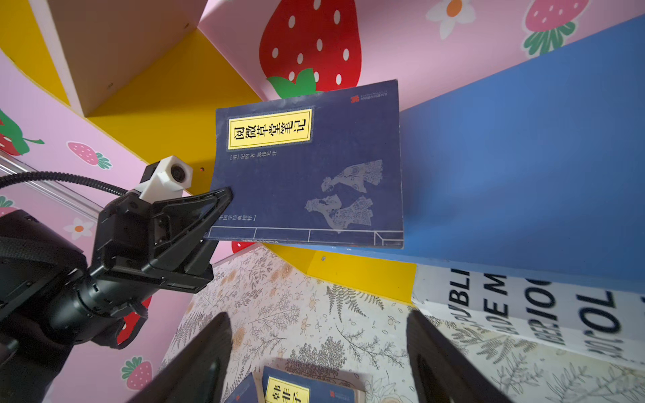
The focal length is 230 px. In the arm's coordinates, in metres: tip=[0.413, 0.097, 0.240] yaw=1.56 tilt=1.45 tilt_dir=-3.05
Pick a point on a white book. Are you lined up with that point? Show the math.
White book: pixel (523, 306)
Where the gripper would land if lowered straight down: (412, 388)
Gap right in the image ≈ 0.080 m
Gap up in the image ≈ 0.040 m
Image right, in the arm's axes = (cos(yaw), sin(yaw)) = (cos(1.56), sin(1.56)) = (0.011, 1.000)
Image up, in the arm's axes = (-sin(yaw), cos(yaw)) = (-1.000, 0.011)
Move = gap right · image right + gap up · image up = 0.080 · (0.011, 1.000) + 0.040 · (-1.000, 0.011) = (-0.039, 0.080) m
Target = tip + move = (0.413, 0.097) + (-0.039, 0.080) = (0.374, 0.177) m
Distance to move = √((-0.039)² + 0.080²) = 0.089 m
Lined up (within 0.02 m)? 0.089 ≥ 0.02, so no
